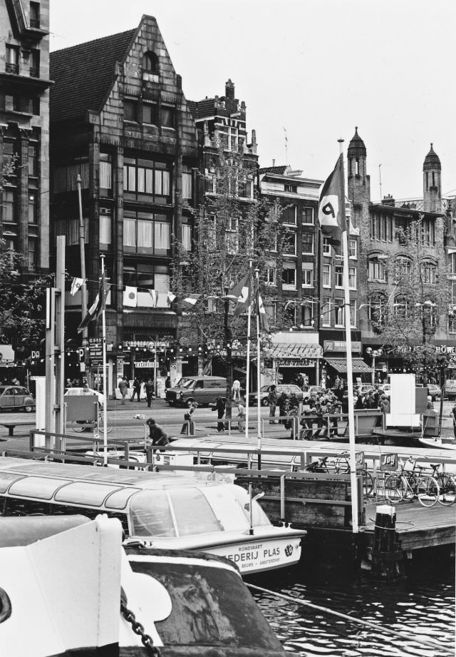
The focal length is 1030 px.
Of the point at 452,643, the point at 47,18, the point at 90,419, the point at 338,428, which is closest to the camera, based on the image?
the point at 452,643

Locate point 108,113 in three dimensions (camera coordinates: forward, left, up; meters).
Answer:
(69.00, 7.98, 14.35)

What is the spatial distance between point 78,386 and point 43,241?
10.5m

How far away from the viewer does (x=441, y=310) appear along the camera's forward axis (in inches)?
2862

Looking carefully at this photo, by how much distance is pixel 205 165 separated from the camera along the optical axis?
7406 cm

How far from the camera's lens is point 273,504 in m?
20.7

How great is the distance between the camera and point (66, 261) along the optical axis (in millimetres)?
70250

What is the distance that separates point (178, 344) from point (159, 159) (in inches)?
514

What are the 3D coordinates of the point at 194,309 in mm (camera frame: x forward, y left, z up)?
(53938, 1733, 1006)

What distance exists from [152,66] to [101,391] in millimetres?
23141

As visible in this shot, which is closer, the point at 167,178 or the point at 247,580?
the point at 247,580

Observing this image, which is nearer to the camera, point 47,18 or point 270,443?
point 270,443

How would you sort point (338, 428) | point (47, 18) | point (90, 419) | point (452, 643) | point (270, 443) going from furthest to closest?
point (47, 18)
point (338, 428)
point (90, 419)
point (270, 443)
point (452, 643)

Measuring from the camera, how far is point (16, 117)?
65.9 metres

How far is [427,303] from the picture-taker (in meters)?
60.7

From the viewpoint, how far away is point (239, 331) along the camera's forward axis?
55500 millimetres

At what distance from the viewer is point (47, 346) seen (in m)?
28.1

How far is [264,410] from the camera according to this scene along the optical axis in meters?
61.2

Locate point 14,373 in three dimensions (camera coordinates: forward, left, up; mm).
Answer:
(65250, 13500, -2840)

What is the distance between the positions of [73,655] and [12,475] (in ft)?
46.7

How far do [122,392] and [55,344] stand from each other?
33917 millimetres

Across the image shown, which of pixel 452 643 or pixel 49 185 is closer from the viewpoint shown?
pixel 452 643

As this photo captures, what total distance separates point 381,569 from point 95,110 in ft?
181
